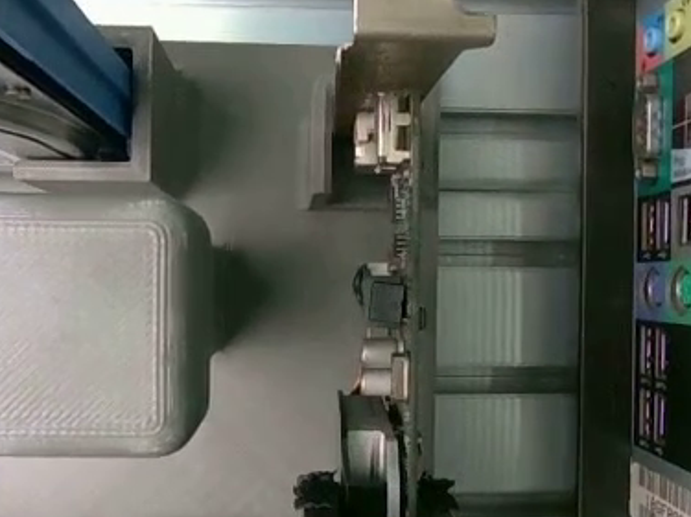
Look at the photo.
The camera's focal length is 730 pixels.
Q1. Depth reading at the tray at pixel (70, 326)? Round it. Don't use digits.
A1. Eight centimetres.

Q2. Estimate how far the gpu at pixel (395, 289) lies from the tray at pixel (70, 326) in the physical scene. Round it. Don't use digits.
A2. Eight centimetres.

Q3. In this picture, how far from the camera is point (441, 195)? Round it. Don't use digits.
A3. Twenty-three centimetres.

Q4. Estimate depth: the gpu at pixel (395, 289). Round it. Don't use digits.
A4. Fifteen centimetres.

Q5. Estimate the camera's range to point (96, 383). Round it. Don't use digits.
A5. Eight centimetres.

